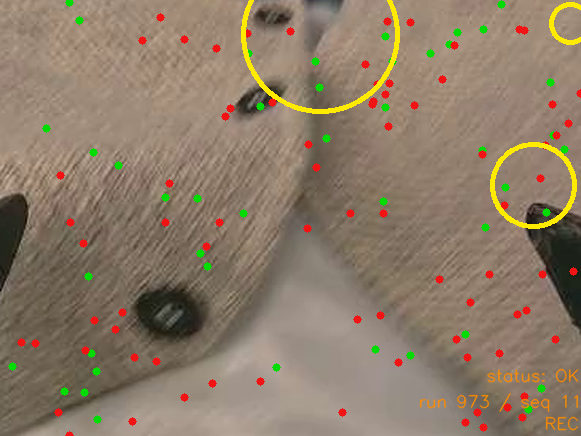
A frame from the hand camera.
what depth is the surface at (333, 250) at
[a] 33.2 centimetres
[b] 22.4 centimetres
[b]
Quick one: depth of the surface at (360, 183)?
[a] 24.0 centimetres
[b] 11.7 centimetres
[a]
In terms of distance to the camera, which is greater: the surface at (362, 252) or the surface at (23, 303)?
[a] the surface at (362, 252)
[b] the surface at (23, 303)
[a]
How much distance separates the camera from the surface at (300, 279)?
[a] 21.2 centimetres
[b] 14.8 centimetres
[a]
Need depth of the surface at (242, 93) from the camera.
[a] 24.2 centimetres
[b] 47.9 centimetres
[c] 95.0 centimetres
[a]
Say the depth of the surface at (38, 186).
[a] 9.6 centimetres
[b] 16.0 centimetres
[b]
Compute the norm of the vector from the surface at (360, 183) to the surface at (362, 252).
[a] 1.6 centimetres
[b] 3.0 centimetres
[b]
